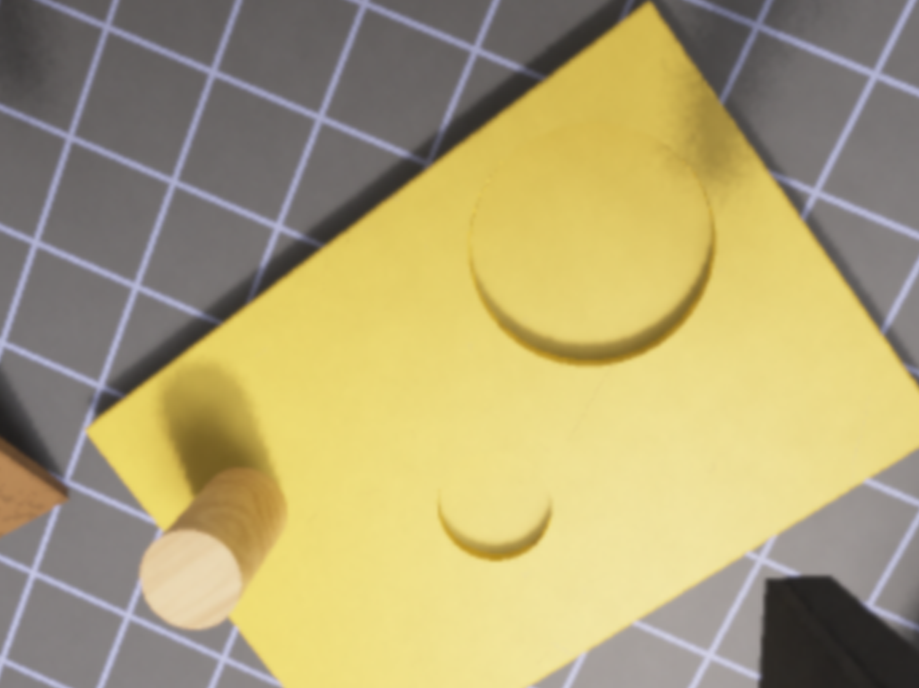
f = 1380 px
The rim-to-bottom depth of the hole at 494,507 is 0.4 cm.
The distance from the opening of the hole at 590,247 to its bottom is 0.6 cm.
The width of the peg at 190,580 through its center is 1.7 cm.
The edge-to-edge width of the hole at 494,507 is 2.1 cm.
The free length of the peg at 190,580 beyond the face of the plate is 3.7 cm.
